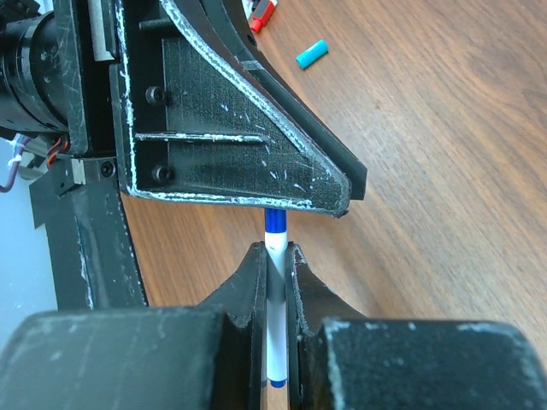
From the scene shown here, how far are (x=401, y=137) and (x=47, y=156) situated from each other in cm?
42.2

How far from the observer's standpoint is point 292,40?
0.34 m

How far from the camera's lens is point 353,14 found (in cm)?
32.1

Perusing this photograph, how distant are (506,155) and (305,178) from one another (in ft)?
0.68

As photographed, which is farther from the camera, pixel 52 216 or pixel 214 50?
pixel 52 216

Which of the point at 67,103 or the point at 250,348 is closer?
the point at 250,348

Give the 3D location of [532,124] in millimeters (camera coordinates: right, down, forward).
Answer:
(184, -63, 242)

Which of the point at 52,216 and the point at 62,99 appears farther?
the point at 52,216

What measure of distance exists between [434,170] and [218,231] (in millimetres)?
196

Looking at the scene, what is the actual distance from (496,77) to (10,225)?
0.56 metres

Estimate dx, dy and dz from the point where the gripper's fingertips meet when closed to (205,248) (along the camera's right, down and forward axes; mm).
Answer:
(-70, 19, 172)

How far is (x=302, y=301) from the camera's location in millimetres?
83

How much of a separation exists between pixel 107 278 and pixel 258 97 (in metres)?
0.32

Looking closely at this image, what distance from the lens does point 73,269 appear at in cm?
37.1

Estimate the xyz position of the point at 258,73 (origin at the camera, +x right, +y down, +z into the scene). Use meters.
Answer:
(-0.009, -0.054, 0.131)

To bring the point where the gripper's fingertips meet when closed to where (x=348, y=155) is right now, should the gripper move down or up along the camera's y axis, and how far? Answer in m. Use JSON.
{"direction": "up", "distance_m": 0.039}

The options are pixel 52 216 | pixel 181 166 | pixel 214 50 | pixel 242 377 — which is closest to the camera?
pixel 242 377

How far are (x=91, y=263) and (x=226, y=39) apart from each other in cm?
32.2

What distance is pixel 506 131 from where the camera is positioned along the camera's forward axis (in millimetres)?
247

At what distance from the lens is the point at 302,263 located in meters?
0.12

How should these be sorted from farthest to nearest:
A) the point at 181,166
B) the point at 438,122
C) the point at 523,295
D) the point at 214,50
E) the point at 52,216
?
1. the point at 52,216
2. the point at 438,122
3. the point at 523,295
4. the point at 181,166
5. the point at 214,50

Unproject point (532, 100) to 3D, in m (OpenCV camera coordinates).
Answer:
(0.187, -0.081, 0.246)

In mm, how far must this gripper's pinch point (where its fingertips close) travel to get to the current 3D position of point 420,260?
147

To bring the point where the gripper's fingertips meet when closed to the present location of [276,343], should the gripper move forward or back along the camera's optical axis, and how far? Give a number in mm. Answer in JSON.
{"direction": "back", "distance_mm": 22}

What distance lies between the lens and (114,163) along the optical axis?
132 millimetres

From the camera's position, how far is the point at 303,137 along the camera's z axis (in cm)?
11.0

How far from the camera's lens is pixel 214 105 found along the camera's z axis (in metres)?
0.12
